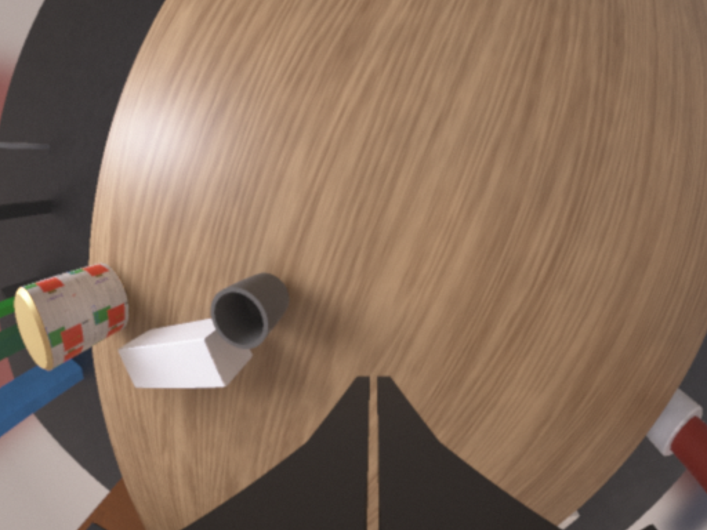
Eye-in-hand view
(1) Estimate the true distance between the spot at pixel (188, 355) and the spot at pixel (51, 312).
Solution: 130 mm
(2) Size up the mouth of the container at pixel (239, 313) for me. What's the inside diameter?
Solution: 35 mm
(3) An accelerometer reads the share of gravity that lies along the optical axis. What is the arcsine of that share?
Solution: 76 deg
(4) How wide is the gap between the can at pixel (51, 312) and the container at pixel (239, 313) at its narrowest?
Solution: 140 mm
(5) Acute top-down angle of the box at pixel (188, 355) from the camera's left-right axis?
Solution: 15 deg
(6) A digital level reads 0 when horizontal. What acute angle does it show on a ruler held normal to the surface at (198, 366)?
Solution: 90 deg
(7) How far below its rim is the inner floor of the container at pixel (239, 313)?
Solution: 40 mm
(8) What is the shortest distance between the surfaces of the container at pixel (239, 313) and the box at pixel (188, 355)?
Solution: 12 mm
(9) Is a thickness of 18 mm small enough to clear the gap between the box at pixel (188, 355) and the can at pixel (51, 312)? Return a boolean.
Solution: true
